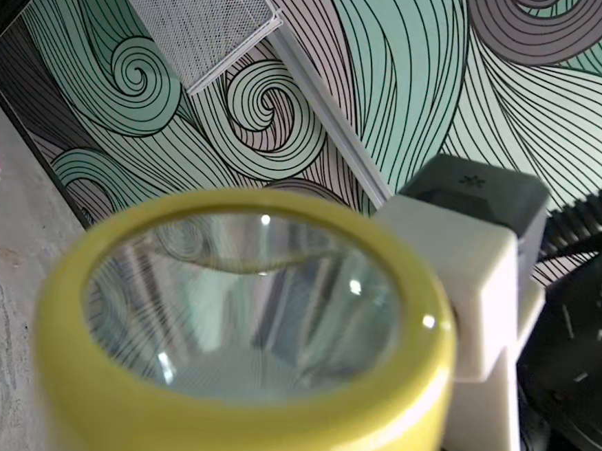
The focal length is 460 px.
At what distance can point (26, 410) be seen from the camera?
0.503 meters

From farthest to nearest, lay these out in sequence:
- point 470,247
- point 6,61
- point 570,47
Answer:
1. point 6,61
2. point 570,47
3. point 470,247

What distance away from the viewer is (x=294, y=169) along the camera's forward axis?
702mm

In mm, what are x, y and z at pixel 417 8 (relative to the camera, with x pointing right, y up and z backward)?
(147, 264, -601)

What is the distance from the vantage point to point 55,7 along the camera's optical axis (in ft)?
2.155

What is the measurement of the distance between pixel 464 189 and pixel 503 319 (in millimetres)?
30

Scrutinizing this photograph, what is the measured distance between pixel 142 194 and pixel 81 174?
117 millimetres

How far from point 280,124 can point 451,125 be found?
234 millimetres

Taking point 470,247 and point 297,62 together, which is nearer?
point 470,247

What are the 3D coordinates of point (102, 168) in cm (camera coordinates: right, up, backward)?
(-34.1, 9.0, -74.5)

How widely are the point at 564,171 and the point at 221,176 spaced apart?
47.0 centimetres

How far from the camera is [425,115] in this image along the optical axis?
647 mm

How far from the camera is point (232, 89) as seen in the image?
0.671 meters

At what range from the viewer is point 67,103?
2.335 ft

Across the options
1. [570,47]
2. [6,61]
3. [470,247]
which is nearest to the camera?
[470,247]

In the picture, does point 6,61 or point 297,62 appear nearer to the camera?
point 297,62

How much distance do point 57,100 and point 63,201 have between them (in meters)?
0.166

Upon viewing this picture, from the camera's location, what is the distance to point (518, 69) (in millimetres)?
613

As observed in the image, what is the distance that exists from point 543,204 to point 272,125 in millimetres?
590

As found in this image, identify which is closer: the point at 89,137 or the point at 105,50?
the point at 105,50

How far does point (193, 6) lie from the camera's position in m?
0.557

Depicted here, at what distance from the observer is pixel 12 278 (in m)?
0.552

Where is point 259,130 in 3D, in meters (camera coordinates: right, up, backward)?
(-0.066, 0.136, -0.688)
